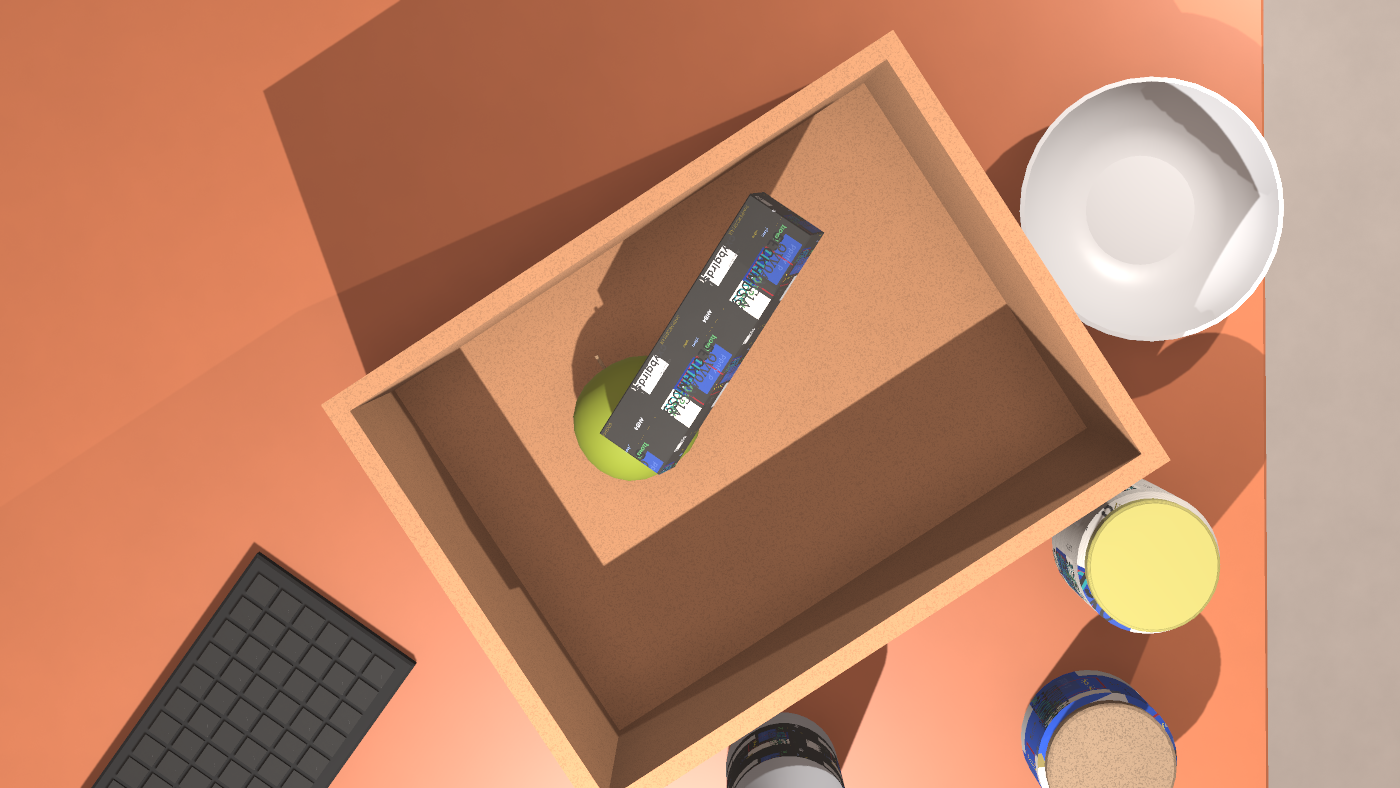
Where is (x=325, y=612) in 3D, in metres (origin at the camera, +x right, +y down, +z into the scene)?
(-0.251, 0.146, 1.722)

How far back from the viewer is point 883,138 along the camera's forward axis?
1.714m

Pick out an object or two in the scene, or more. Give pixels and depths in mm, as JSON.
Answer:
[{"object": "box", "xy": [711, 332], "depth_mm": 1581}, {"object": "bowl", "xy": [1153, 207], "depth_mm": 1715}]

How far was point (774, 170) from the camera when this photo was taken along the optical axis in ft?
5.627

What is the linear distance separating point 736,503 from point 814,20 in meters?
0.327

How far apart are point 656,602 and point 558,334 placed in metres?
0.192

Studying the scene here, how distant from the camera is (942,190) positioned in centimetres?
165.9

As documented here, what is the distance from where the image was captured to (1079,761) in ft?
5.336

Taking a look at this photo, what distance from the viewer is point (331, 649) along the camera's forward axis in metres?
1.720

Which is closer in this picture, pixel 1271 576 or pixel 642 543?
pixel 642 543

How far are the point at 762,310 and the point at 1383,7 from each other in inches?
50.89

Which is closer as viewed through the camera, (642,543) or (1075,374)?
(1075,374)

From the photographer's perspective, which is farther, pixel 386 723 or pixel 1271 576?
pixel 1271 576

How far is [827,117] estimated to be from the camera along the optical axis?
5.621 ft

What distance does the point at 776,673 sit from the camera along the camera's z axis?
1.570 m

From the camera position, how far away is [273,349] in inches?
67.95

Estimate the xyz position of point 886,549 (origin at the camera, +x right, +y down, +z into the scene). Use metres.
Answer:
(0.126, 0.105, 1.730)

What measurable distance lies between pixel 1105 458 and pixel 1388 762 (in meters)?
1.247
